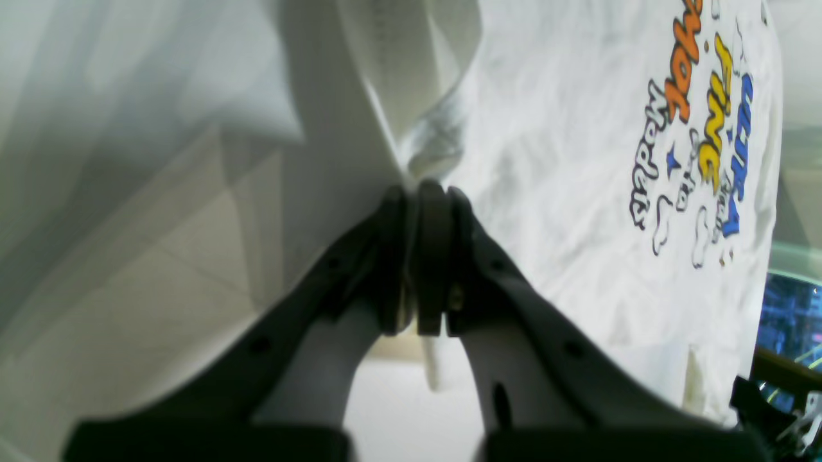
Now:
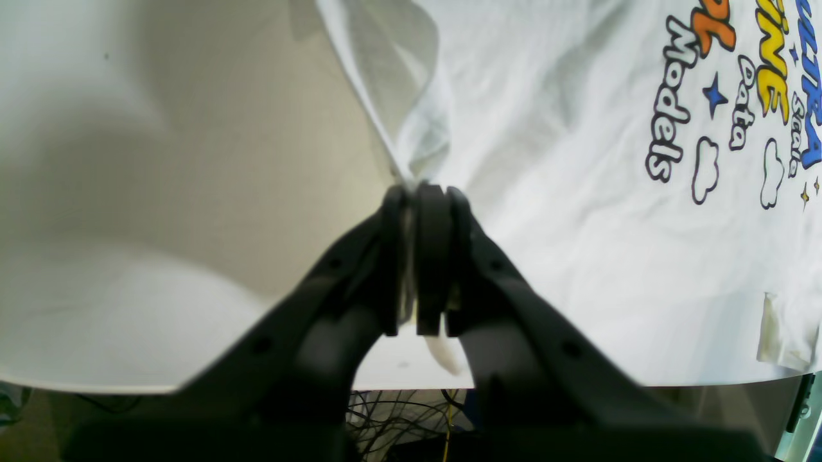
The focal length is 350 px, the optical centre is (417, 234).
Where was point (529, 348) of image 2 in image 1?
on the gripper
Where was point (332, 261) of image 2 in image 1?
on the gripper
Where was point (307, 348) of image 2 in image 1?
on the gripper
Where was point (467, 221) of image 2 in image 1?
on the gripper
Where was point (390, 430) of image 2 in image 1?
out of view
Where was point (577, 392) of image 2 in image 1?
on the gripper
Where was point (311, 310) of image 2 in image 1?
on the gripper
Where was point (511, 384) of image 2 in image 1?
on the gripper
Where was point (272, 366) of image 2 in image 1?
on the gripper
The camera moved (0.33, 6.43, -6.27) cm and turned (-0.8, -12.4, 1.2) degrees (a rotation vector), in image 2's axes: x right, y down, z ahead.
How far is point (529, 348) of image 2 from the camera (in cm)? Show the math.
In image 1: it moves with the camera, so can't triangulate
Depth by eye: about 6.4 cm
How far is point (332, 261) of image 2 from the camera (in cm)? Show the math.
In image 1: it moves with the camera, so can't triangulate
Depth by eye: about 8.5 cm
